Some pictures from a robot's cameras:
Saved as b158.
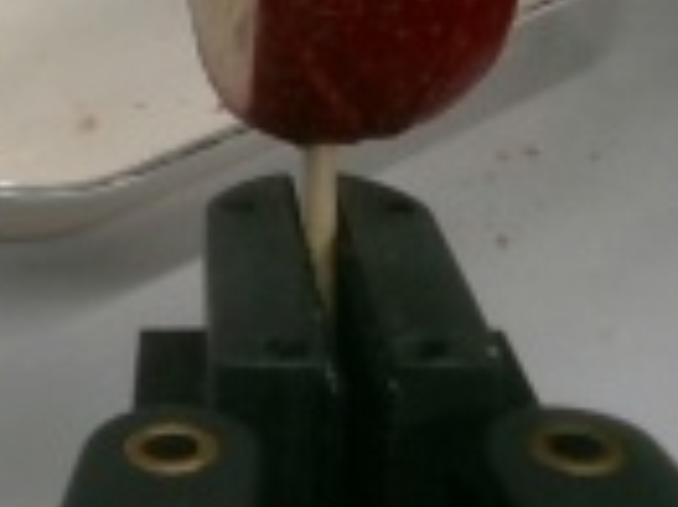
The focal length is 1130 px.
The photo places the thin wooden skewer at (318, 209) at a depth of 9.2cm.
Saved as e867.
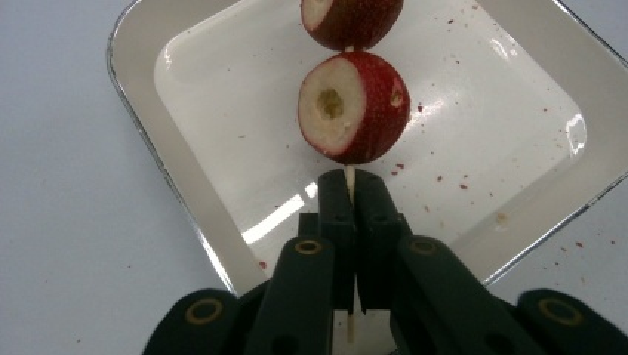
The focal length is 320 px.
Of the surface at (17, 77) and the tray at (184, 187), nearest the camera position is the tray at (184, 187).
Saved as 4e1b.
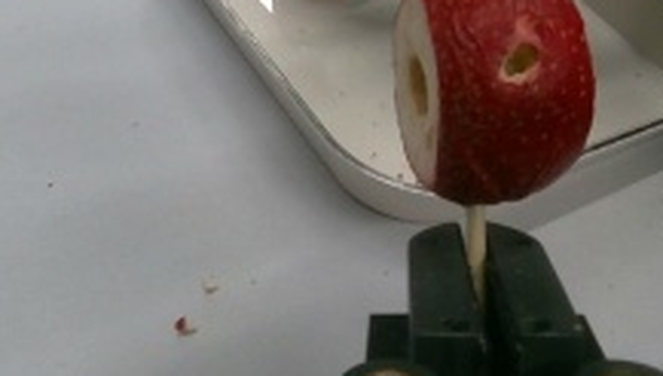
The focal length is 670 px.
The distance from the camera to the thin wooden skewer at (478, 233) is 9.0cm.
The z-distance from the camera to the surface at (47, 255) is 14.6cm.
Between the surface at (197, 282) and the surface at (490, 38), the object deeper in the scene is the surface at (197, 282).
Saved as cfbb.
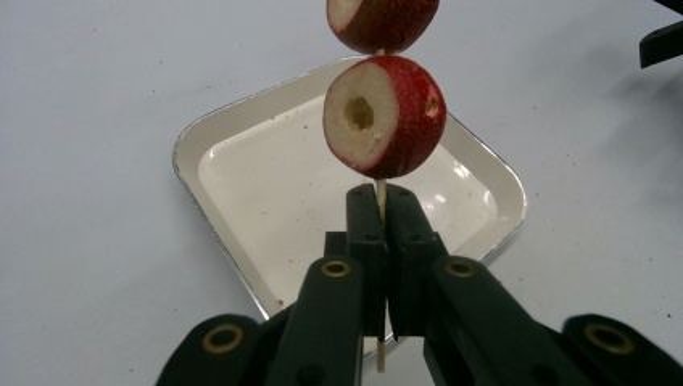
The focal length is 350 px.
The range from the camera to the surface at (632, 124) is 25.2cm.
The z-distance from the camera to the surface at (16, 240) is 16.7cm.
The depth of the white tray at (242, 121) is 20.8cm.
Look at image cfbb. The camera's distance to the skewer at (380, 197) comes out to 9.4cm.
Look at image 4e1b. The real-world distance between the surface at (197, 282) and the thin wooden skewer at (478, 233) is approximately 7.7cm.
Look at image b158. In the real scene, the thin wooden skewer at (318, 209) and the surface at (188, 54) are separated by 9.2cm, point to point.
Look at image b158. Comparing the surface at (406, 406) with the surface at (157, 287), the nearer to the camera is the surface at (406, 406).
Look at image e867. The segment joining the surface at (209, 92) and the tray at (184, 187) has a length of 4.4cm.
